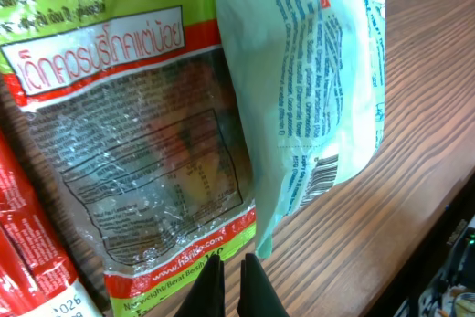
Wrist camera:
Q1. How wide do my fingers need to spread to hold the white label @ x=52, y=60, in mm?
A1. 12 mm.

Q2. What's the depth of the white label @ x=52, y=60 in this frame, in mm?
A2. 75 mm.

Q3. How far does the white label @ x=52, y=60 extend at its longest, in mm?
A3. 48 mm.

